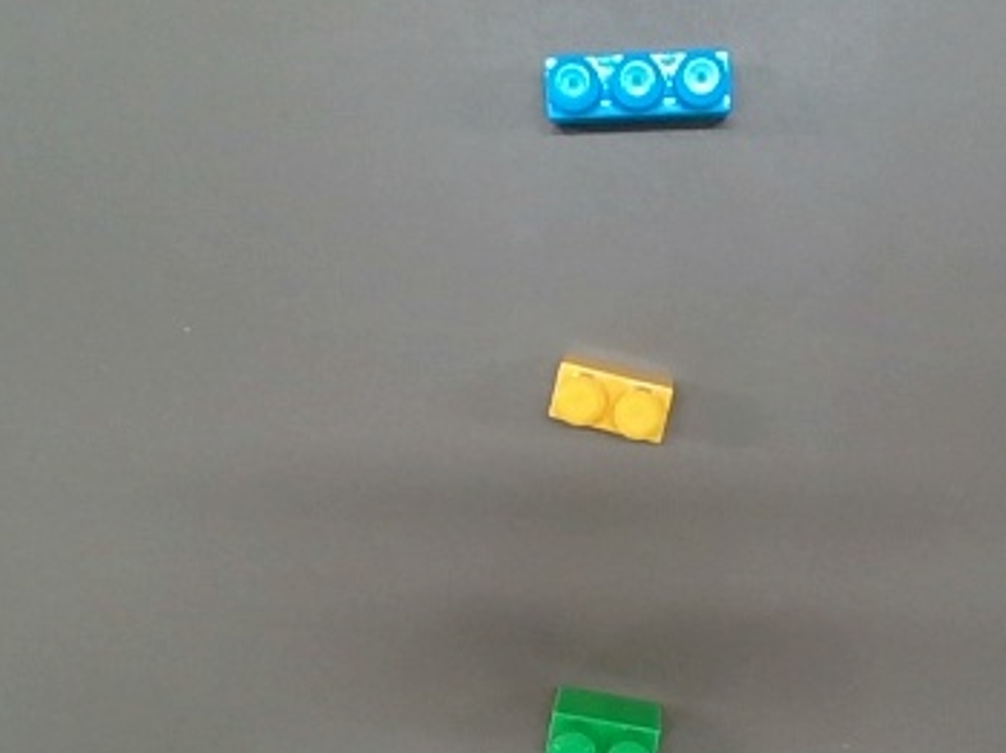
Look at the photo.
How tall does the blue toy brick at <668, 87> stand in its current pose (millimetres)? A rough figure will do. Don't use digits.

Forty-six millimetres

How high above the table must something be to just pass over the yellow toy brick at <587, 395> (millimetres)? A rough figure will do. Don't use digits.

Forty-two millimetres

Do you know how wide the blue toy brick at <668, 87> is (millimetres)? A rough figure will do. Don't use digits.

Thirty-six millimetres

